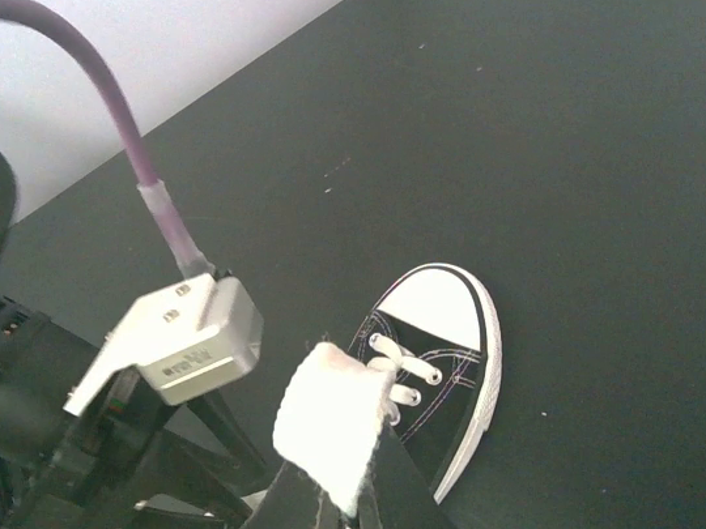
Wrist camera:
How far away from the viewer does point (277, 402) sit?
(a) 23.9 inches (b) 13.3 inches
=> (b) 13.3 inches
How far away from the viewer does point (226, 308) sit?
(a) 7.4 inches (b) 4.0 inches
=> (a) 7.4 inches
How far away from the viewer does point (103, 135) sit?
(a) 48.3 inches (b) 90.4 inches (c) 25.8 inches
=> (c) 25.8 inches
How far away from the viewer does point (339, 378) sit?
(a) 3.6 inches (b) 7.6 inches (c) 1.7 inches
=> (a) 3.6 inches
